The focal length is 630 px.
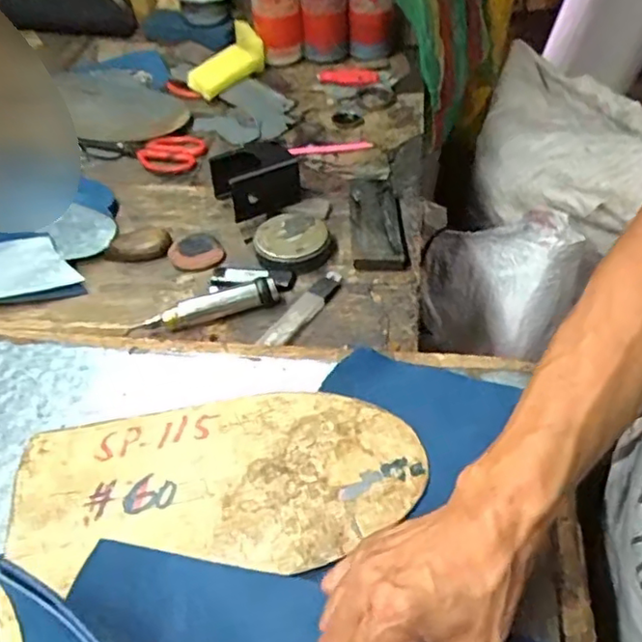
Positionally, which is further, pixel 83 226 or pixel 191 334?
pixel 83 226

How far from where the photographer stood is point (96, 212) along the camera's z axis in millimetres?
682

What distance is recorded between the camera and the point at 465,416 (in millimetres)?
457

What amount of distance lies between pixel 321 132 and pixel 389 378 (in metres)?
0.509

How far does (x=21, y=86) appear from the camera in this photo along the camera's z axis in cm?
85.6

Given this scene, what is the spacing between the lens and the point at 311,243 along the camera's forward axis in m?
0.626

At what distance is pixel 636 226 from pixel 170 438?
1.146 ft

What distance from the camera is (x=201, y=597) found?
1.255ft

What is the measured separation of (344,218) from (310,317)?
0.553 feet

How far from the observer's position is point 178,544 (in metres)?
0.408

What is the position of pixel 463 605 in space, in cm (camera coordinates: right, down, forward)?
(6.9, 13.8, 30.3)

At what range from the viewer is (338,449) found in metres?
0.446

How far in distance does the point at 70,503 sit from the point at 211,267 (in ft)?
0.922

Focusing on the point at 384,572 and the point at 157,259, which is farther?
the point at 157,259

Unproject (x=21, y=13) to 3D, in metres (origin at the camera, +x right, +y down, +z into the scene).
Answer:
(-0.498, -0.513, 1.049)

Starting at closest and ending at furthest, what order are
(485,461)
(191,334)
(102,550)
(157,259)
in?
1. (485,461)
2. (102,550)
3. (191,334)
4. (157,259)

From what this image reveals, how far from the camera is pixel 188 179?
2.579 feet

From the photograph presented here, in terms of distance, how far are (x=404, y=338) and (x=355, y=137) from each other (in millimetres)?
398

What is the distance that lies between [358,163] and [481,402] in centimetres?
44.5

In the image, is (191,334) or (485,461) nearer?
(485,461)

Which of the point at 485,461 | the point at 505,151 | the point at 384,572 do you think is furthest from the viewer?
the point at 505,151

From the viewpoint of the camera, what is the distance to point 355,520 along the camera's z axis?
40.9cm

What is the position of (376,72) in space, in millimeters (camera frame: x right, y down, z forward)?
(85, -384, 962)
